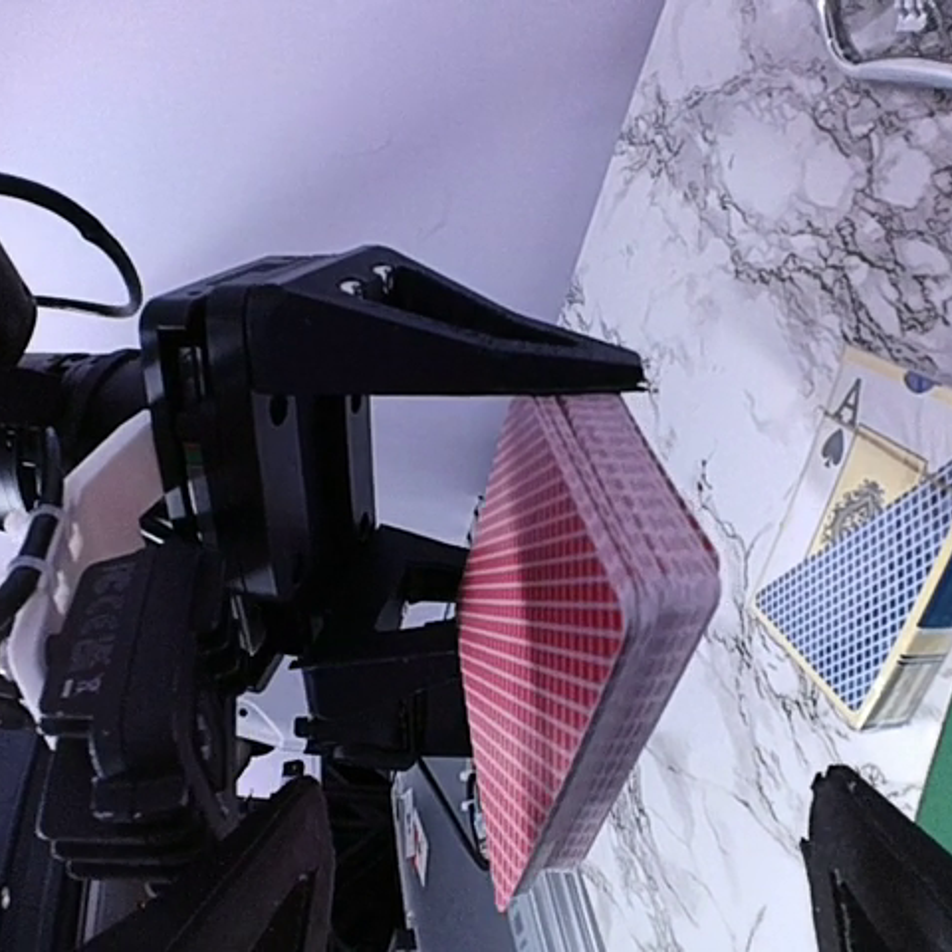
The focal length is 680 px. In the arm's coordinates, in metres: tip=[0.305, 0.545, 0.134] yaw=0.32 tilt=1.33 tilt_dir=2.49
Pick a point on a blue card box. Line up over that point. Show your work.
Blue card box: at (899, 576)
Where the gripper would land: (572, 817)
Error right in the image ≈ -0.011 m, after correcting for the viewing angle (in raw pixels, the point is right of the landing spot)
Error up in the image ≈ 0.052 m
Image right, in the arm's axes = (cos(yaw), sin(yaw)) = (cos(0.32), sin(0.32)) = (0.949, 0.315)
Image up, in the arm's axes = (-sin(yaw), cos(yaw)) = (-0.315, 0.949)
Move = error right · image right + error up · image up = -0.011 · (0.949, 0.315) + 0.052 · (-0.315, 0.949) = (-0.027, 0.046) m
Goal = tip + move = (0.305, 0.545) + (-0.027, 0.046) = (0.278, 0.591) m
Distance to move = √((-0.027)² + 0.046²) = 0.053 m
Lined up before the move (within 0.02 m)? 0.053 ≥ 0.02, so no
